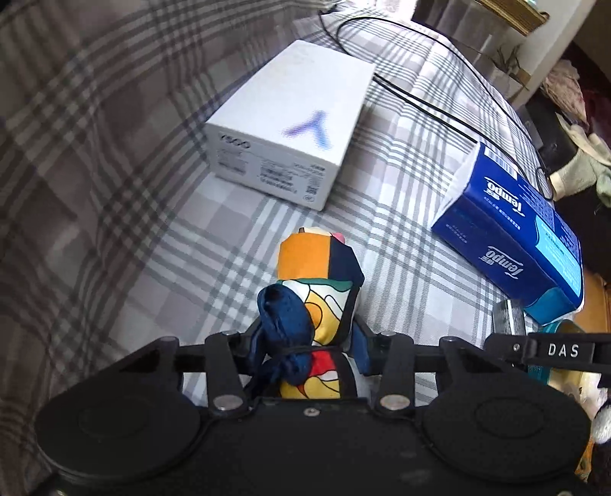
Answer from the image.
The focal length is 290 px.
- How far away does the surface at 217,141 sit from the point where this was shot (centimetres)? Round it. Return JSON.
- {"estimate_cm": 17}
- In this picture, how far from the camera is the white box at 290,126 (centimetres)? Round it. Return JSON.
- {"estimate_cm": 17}
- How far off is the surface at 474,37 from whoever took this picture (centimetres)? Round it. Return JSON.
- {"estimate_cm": 53}
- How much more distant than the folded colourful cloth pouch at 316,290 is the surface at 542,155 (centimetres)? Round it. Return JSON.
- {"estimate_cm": 56}
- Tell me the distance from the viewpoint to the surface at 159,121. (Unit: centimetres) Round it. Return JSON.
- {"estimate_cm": 16}
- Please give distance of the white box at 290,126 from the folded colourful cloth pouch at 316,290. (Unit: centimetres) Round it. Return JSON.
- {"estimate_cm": 11}
